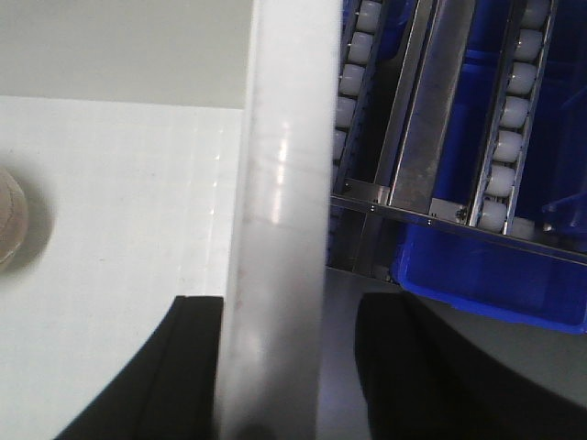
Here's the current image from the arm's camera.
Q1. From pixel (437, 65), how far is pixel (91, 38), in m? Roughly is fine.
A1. 0.32 m.

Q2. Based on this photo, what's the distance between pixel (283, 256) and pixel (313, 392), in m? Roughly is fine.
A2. 0.02 m.

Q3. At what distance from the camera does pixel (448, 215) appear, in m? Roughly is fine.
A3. 0.42 m.

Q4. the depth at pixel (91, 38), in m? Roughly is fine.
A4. 0.24 m.

